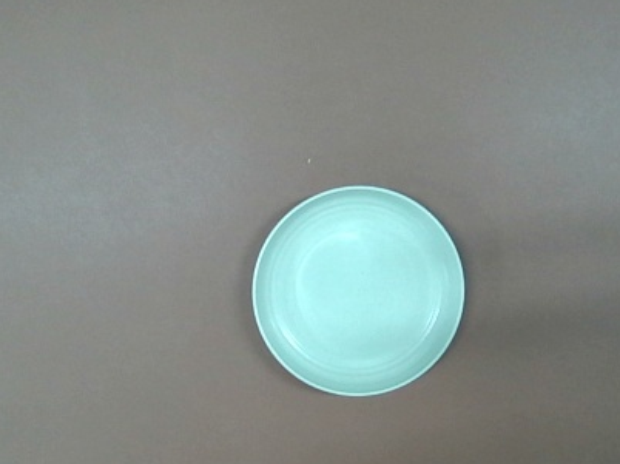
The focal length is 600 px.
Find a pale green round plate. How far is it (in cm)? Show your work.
Location: (358, 273)
Edge pixels: (253, 291), (463, 291)
Span in the image = 463 − 253 = 210 px
True span ≈ 18.3 cm
Depth = focal length × true span ÷ span in the image = 600 × 18.3 ÷ 210 = 52.3 cm
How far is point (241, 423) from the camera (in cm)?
55.9
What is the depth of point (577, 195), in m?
0.513
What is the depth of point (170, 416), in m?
0.560
